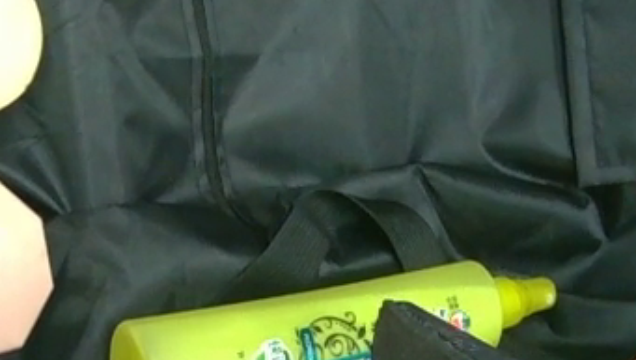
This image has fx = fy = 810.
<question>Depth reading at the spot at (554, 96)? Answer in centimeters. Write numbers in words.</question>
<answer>forty-two centimetres</answer>
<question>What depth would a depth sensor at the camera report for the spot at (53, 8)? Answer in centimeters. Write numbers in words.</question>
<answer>thirty centimetres</answer>
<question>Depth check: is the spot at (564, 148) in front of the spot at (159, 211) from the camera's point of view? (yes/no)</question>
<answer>no</answer>
